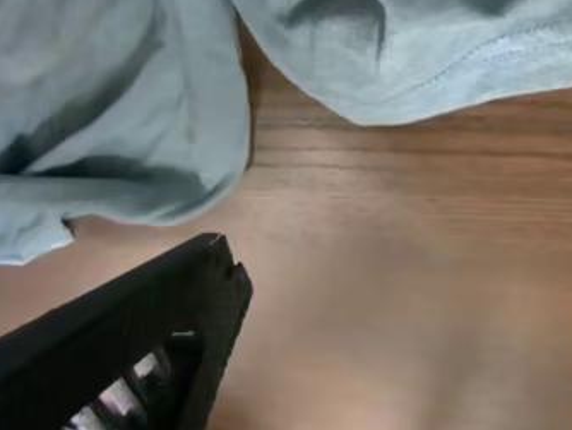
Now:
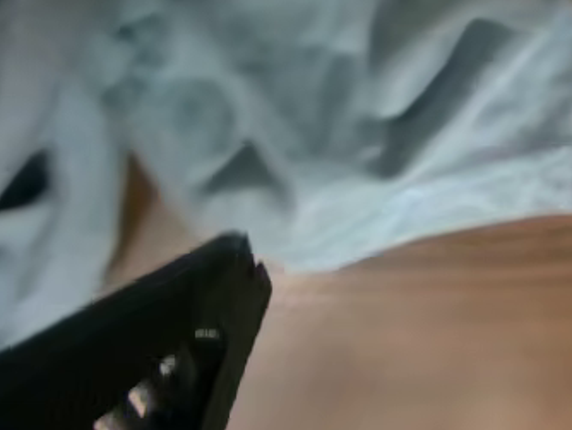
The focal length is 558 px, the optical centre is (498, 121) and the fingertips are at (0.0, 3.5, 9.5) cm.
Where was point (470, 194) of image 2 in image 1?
[568, 48]
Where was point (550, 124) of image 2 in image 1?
out of view
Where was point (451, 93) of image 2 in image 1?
out of view
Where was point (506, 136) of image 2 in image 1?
out of view
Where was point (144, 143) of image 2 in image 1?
out of view
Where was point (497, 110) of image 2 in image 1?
out of view
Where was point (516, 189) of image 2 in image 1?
out of view
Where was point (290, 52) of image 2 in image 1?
out of view
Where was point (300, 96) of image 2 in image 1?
out of view
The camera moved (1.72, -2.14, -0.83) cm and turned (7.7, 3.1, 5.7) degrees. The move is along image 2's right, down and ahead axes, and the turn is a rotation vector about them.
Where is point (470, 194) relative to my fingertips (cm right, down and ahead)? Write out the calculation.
In image 1: (568, 48)
Lens distortion: small
With the camera's turn undone = (568, 48) rotated by (-7.7, -3.1, -5.7) degrees = (533, 118)
Shift in y = 118 - 194 = -76 px
Pixels from centre = 118 - 121 = -3 px
Depth = (focal length * move down - pixels from centre * move ahead) / shift = (558 * (-2.14) - (-3) * (-0.83)) / (-76) = (-1194.12 - 2.49) / (-76) = -1196.61 / (-76) = 15.7 cm
Right of the camera = (x - centre x) * depth / focal length = (470 - 498) * 15.7 / 558 = -0.8 cm
Down from the camera = (y - centre y) * depth / focal length = (194 - 121) * 15.7 / 558 = 2.1 cm
Offset = (right, down, depth) - fingertips = (-0.8, 2.1, 15.7) - (0.0, 3.5, 9.5) = (-0.8, -1.4, 6.2) cm
Between the fingers? no
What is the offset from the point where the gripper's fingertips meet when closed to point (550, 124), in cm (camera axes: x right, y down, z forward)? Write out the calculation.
In image 1: out of view, so can't triangulate
Depth by eye: about 14.5 cm
Right of the camera = (x - centre x) * depth / focal length = (550 - 498) * 14.5 / 558 = 1.4 cm
Down from the camera = (y - centre y) * depth / focal length = (124 - 121) * 14.5 / 558 = 0.1 cm
Offset = (right, down, depth) - fingertips = (1.4, 0.1, 14.5) - (0.0, 3.5, 9.5) = (1.4, -3.4, 5.0) cm
Between the fingers? no
